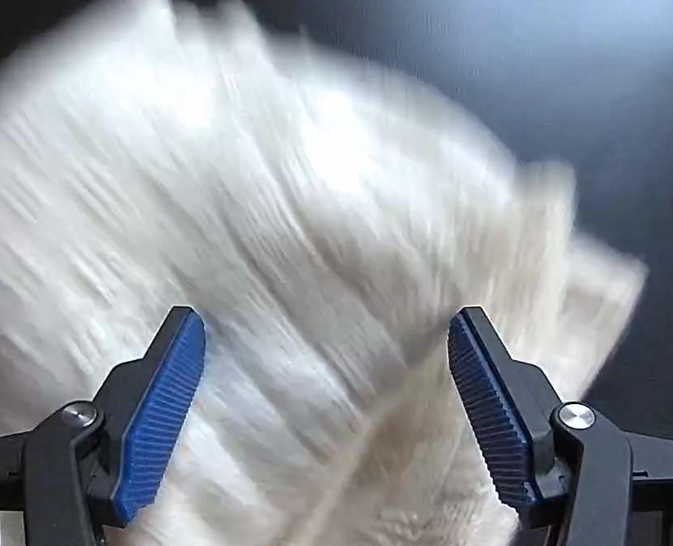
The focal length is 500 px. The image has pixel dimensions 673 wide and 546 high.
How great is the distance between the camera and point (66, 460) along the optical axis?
6.6cm

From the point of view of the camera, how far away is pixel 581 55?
0.950 feet

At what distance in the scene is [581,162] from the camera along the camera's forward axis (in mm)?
259

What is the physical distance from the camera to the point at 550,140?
0.267 m

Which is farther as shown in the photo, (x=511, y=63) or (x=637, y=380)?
(x=511, y=63)

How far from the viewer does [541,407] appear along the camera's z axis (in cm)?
8.2

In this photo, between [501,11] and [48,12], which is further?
[48,12]

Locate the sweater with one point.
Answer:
(201, 231)

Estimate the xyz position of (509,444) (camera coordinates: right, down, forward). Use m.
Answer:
(0.029, 0.030, 0.080)

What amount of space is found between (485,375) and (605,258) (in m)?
0.177

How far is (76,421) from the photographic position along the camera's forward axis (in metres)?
0.075

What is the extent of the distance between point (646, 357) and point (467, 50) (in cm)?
22.0

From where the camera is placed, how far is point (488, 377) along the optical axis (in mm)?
94

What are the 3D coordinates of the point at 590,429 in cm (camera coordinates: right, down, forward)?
(4.2, 2.7, 7.3)

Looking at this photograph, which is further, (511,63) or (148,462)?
(511,63)

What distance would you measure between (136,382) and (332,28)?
12.03 inches

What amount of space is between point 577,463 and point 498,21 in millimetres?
325

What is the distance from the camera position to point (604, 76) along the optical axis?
281 mm
